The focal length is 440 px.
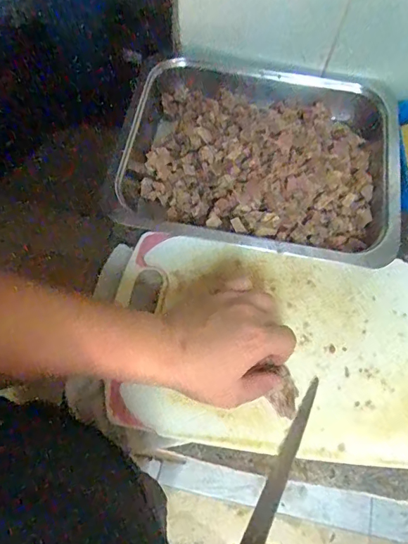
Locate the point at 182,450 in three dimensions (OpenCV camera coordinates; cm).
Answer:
(-2.2, 18.1, 45.1)

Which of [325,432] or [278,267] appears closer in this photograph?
[325,432]

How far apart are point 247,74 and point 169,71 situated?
102mm

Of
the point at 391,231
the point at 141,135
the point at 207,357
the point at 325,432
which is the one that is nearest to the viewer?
the point at 207,357

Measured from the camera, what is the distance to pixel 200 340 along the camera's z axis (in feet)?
1.249

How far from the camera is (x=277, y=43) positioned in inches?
22.04

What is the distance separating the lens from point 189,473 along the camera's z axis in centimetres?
123.0

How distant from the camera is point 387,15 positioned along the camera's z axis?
20.68 inches

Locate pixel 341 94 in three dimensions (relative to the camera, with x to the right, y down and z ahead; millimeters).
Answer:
(181, -233, 582)

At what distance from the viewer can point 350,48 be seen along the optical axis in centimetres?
56.5

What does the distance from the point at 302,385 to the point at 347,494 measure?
0.960m

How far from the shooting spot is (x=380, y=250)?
0.484 m

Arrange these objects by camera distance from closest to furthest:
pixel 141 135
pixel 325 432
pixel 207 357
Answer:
pixel 207 357 → pixel 325 432 → pixel 141 135

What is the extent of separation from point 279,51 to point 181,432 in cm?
47.7

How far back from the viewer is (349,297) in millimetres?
511

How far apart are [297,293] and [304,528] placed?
988mm

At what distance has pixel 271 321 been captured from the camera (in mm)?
419

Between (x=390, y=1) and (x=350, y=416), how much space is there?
1.541 feet

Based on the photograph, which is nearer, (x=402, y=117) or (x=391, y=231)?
(x=391, y=231)

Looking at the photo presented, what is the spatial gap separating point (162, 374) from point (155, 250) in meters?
0.174

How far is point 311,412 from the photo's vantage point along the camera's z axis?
45.2cm

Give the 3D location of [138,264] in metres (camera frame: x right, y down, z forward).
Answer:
(-0.076, -0.008, 0.513)

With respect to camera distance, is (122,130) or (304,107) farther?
(304,107)
